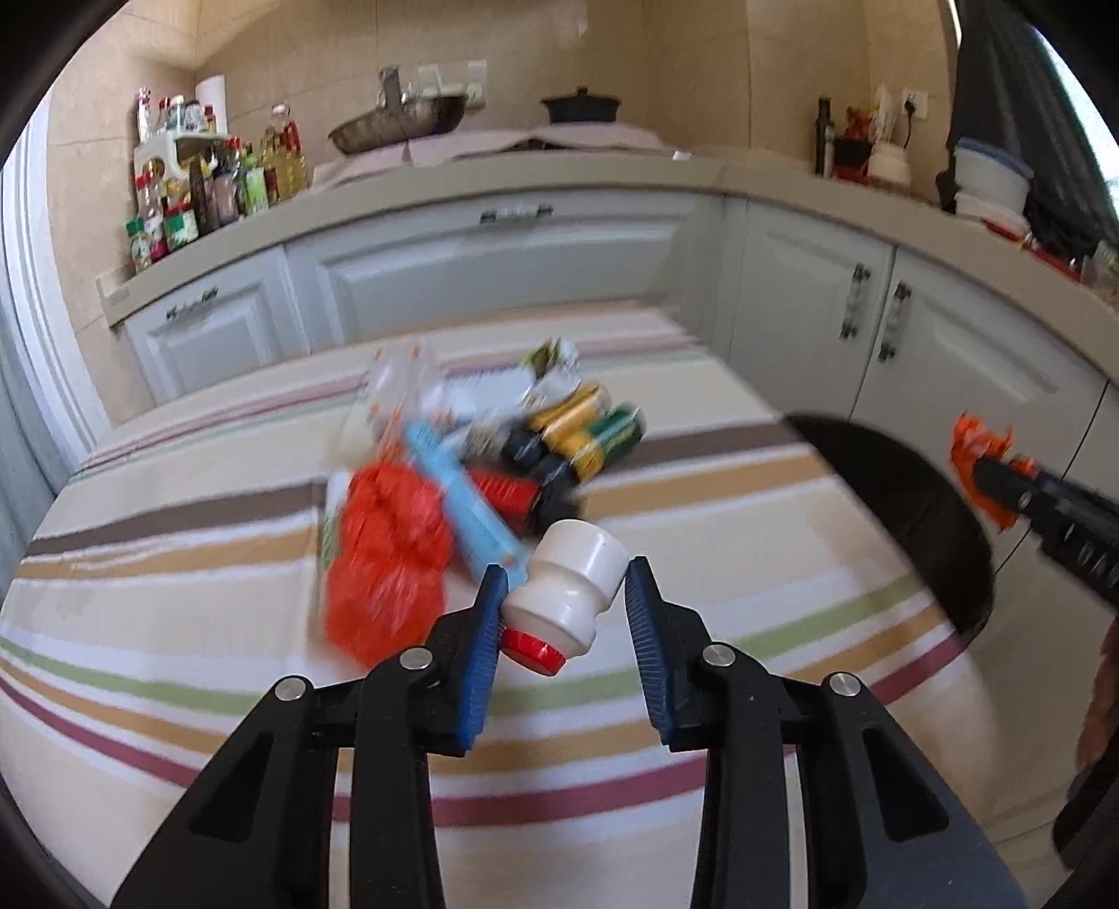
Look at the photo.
> Between the small white bottle at pixel (577, 569) and the black trash bin at pixel (903, 490), how far is it?
about 44.7 cm
> Could you tell me the width of the small white bottle at pixel (577, 569)?
about 2.0 cm
> Determine whether the small white bottle at pixel (577, 569) or the black trash bin at pixel (903, 490) is closer to the camera.
the small white bottle
> How long is the small white bottle at pixel (577, 569), as best you can tell?
about 4.1 cm
